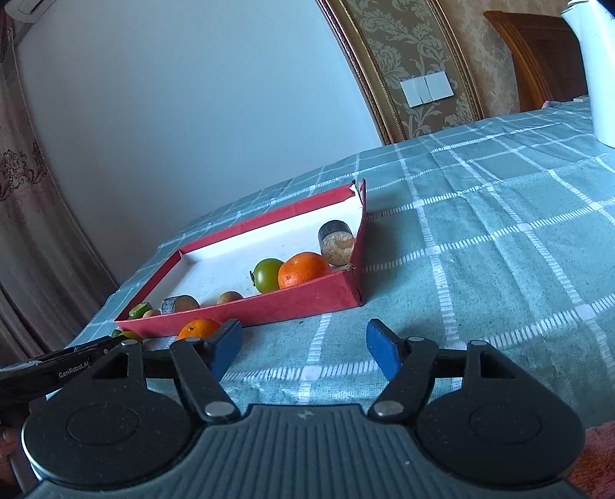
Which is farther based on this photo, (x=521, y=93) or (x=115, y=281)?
(x=115, y=281)

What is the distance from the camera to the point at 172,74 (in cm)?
76.3

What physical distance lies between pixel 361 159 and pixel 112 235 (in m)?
1.02

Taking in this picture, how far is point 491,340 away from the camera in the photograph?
130 mm

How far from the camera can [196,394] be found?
2.40 inches

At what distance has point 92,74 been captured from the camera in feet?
2.36

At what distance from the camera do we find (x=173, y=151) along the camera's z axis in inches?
34.93

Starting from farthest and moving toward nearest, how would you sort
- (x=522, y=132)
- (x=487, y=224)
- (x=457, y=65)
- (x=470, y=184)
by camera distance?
(x=457, y=65)
(x=522, y=132)
(x=470, y=184)
(x=487, y=224)

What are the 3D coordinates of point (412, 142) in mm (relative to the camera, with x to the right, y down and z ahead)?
(238, -254, 571)

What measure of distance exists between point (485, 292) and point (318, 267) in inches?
5.04

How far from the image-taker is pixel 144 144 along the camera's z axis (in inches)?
34.23

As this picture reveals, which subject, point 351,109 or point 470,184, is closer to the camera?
point 470,184

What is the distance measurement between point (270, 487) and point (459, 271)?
0.639ft

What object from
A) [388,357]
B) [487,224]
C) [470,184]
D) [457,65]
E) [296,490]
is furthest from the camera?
[457,65]

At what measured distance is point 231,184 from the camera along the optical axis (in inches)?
37.13

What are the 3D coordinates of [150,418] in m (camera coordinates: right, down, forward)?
(-0.033, 0.035, 0.048)

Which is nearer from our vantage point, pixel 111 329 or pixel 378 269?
pixel 378 269

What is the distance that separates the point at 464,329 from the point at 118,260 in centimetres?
127.4

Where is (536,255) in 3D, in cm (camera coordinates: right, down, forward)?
(16.9, -0.1, 16.0)

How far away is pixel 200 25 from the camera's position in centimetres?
68.3

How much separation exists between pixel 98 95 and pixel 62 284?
753mm

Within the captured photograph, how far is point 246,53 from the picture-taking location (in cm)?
74.0

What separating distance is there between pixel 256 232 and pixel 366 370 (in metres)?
0.29
